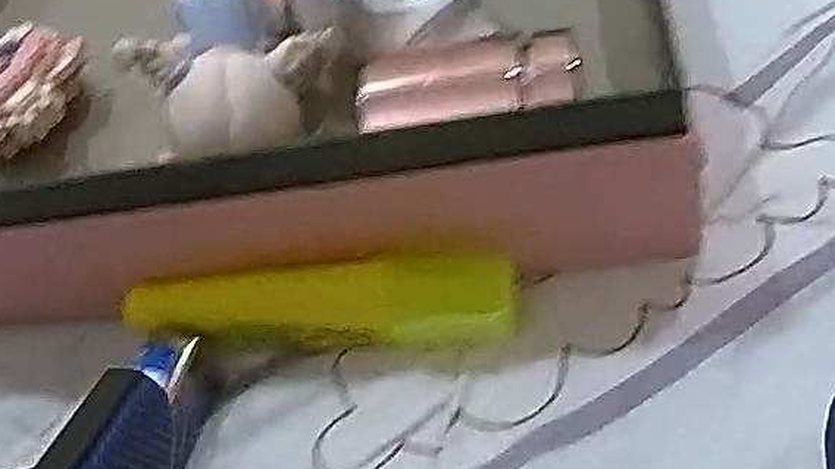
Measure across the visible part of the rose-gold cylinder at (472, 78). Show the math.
Real span ≈ 5.3 cm
Opposite edges: (358, 95), (579, 64)
Span in pixels = √((579 − 358)² + (95 − 64)²) = 223 px
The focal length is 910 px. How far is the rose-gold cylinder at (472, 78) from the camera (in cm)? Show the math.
Distance from the camera = focal length × real span / span in pixels = 910 × 5.3 / 223 = 21.6 cm
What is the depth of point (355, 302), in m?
0.21
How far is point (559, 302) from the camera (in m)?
0.22
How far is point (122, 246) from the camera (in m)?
0.22
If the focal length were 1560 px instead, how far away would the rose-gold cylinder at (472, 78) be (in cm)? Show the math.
Distance from the camera = focal length × real span / span in pixels = 1560 × 5.3 / 223 = 37.1 cm
